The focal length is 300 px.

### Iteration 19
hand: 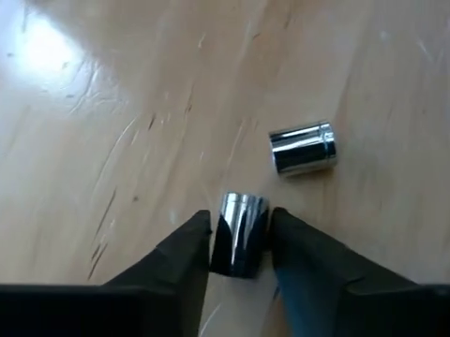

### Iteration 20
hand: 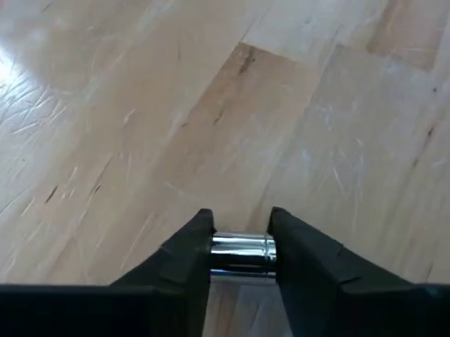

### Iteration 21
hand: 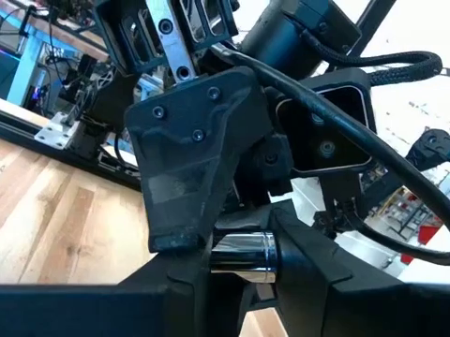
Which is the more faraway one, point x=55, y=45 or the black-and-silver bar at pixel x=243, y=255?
point x=55, y=45
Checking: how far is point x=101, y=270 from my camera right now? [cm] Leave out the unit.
36.8
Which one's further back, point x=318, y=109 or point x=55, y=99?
point x=55, y=99
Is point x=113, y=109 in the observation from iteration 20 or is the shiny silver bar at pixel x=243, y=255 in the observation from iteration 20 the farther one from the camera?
point x=113, y=109 in the observation from iteration 20
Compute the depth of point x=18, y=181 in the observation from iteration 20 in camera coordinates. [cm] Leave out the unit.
10.5
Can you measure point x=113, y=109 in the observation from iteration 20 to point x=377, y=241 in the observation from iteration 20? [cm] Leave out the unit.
10.2
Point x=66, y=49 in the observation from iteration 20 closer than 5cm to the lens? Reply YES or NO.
NO
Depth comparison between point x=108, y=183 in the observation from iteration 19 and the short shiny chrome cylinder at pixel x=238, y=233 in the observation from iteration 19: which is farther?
point x=108, y=183 in the observation from iteration 19
